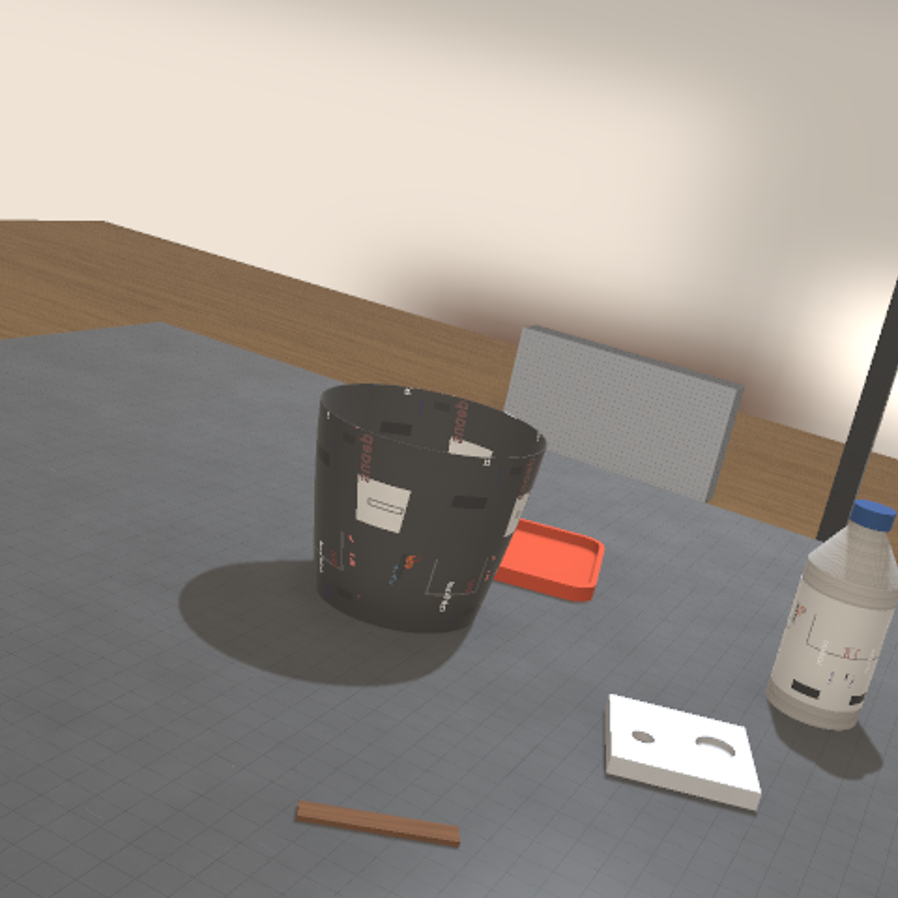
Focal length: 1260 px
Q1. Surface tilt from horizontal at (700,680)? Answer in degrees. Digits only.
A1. 0

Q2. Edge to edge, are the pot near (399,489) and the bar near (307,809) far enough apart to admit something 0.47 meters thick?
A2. no

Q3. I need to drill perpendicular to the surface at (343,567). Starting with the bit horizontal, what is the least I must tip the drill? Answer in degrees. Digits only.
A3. 10

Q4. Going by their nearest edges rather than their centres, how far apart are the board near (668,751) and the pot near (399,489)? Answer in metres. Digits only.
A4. 0.13

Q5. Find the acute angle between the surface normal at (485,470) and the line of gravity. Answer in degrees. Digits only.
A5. 85

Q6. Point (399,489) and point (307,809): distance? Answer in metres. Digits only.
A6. 0.27

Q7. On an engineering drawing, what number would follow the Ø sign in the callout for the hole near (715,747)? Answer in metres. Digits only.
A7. 0.03

